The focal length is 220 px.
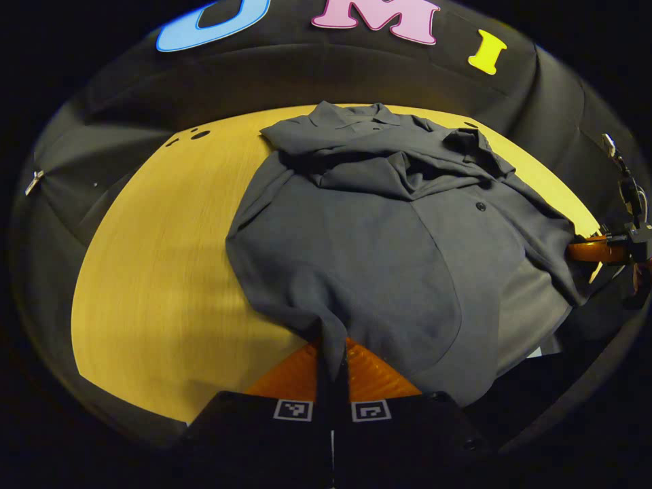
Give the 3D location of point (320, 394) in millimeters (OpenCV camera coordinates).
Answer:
(-3, 76, 76)

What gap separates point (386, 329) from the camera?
0.137 meters

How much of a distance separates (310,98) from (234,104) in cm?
22.6

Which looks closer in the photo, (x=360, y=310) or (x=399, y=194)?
(x=360, y=310)

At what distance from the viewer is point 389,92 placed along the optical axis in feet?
1.661

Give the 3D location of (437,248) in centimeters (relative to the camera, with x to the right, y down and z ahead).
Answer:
(10.4, 0.3, 18.5)

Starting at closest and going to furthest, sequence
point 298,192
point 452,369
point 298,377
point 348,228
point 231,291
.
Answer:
1. point 298,377
2. point 452,369
3. point 231,291
4. point 348,228
5. point 298,192

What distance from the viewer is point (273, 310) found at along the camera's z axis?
0.495ft

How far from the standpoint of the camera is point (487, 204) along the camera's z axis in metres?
0.219

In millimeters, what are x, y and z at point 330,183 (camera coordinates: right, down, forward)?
(5, -79, 238)

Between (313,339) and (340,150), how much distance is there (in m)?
0.207

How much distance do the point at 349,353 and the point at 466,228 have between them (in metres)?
0.186

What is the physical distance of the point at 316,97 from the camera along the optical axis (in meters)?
0.509

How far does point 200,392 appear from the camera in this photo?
10.6 centimetres

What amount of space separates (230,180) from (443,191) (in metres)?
0.283

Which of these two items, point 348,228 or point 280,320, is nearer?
point 280,320

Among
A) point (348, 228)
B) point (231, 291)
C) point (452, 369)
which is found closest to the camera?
point (452, 369)

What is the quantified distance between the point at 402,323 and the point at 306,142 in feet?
0.800

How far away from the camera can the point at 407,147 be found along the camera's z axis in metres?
0.218

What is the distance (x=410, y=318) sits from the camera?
14.4cm

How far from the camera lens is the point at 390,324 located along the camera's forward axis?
14.0 cm

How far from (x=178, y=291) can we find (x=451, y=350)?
237mm

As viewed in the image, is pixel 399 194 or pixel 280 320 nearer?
pixel 280 320
